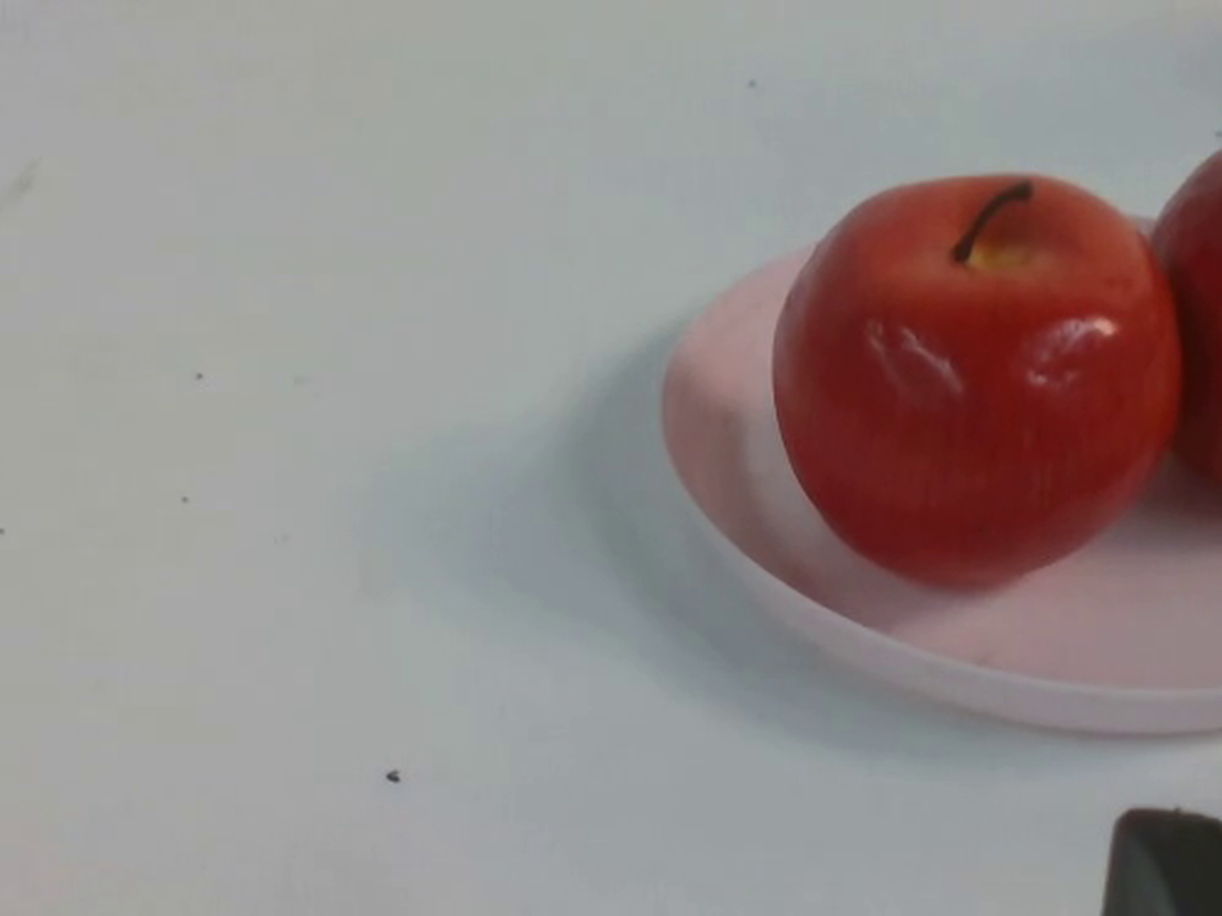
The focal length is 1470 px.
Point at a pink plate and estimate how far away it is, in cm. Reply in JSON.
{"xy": [1213, 613], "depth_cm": 30.6}
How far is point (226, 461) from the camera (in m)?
0.360
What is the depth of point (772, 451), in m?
0.352
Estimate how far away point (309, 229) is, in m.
0.445
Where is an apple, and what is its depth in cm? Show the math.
Location: (978, 356)
Endpoints: (978, 177), (978, 586)
Span in the image = 586 − 177 = 409 px
Actual span ≈ 8.0 cm
Distance = focal length × actual span ÷ span in the image = 1470 × 8.0 ÷ 409 = 28.8 cm
